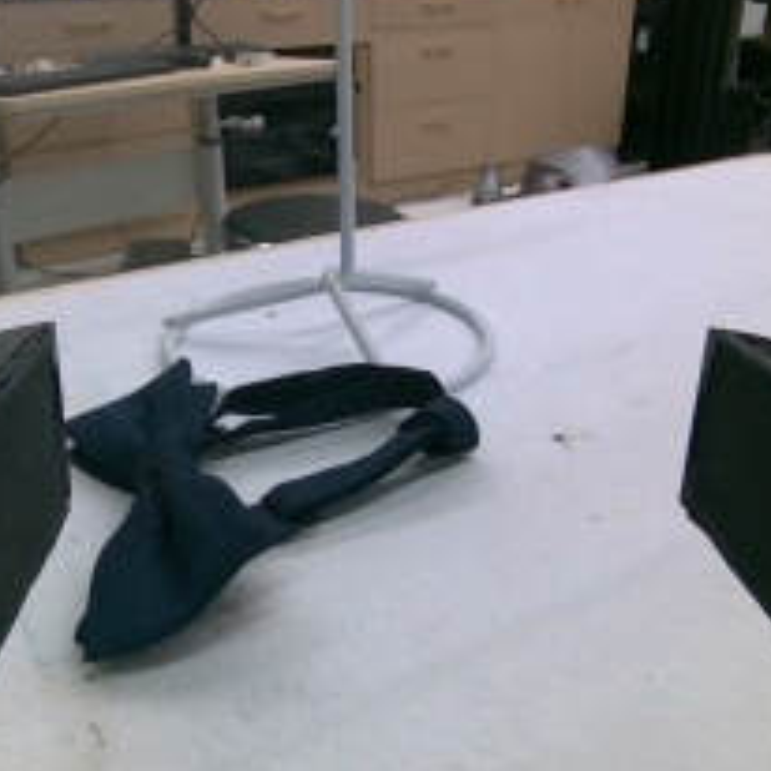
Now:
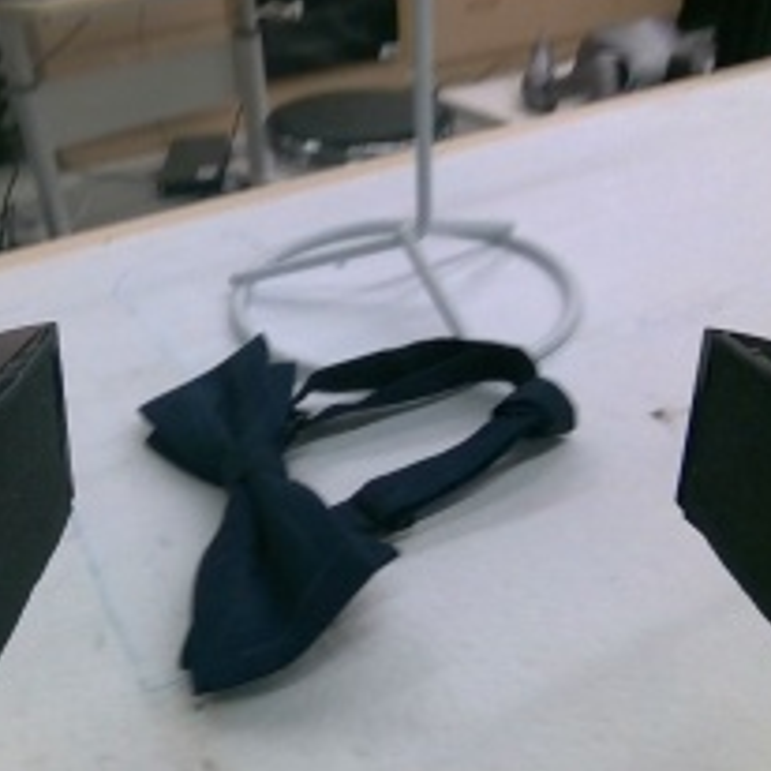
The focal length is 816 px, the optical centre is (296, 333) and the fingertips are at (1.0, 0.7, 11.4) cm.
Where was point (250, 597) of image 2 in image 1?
[148, 576]
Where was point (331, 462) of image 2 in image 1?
[244, 472]
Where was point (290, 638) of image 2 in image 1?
[180, 609]
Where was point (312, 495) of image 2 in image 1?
[219, 483]
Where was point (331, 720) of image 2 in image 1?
[220, 689]
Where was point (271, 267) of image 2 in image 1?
[203, 311]
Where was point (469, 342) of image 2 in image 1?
[383, 367]
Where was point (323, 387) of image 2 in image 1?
[241, 408]
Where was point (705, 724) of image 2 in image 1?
[580, 689]
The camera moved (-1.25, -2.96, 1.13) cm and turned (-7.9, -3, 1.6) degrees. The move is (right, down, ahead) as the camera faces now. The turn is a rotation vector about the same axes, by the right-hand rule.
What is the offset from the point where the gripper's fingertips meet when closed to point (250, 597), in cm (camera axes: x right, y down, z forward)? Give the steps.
Same point in image 1: (148, 576)
Lens distortion: small
Corrected for the turn = (148, 576) rotated by (7.9, 3, -1.6) degrees = (201, 459)
Parallax in y = 459 - 597 = -138 px
Pixels from centre = 459 - 333 = 126 px
Depth = (focal length * move down - pixels from centre * move ahead) / parallax = (816 * (-2.96) - 126 * 1.13) / (-138) = (-2415.36 - 142.38) / (-138) = -2557.74 / (-138) = 18.5 cm
Right of the camera = (x - centre x) * depth / focal length = (250 - 296) * 18.5 / 816 = -1.0 cm
Down from the camera = (y - centre y) * depth / focal length = (597 - 333) * 18.5 / 816 = 6.0 cm
From the fingertips = (right, down, depth) - fingertips = (-1.0, 6.0, 18.5) - (1.0, 0.7, 11.4) = (-2.0, 5.3, 7.1) cm
Would closing now pinch that exact spot? no
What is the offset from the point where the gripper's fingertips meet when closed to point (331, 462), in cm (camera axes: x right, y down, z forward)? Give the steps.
Same point in image 1: (244, 472)
Lens distortion: small
Corrected for the turn = (244, 472) rotated by (7.9, 3, -1.6) degrees = (290, 359)
Parallax in y = 359 - 462 = -103 px
Pixels from centre = 359 - 333 = 26 px
Depth = (focal length * move down - pixels from centre * move ahead) / parallax = (816 * (-2.96) - 26 * 1.13) / (-103) = (-2415.36 - 29.38) / (-103) = -2444.74 / (-103) = 23.7 cm
Right of the camera = (x - centre x) * depth / focal length = (331 - 296) * 23.7 / 816 = 1.0 cm
Down from the camera = (y - centre y) * depth / focal length = (462 - 333) * 23.7 / 816 = 3.7 cm
From the fingertips = (right, down, depth) - fingertips = (1.0, 3.7, 23.7) - (1.0, 0.7, 11.4) = (0.0, 3.0, 12.3) cm
Would closing now pinch that exact spot? no
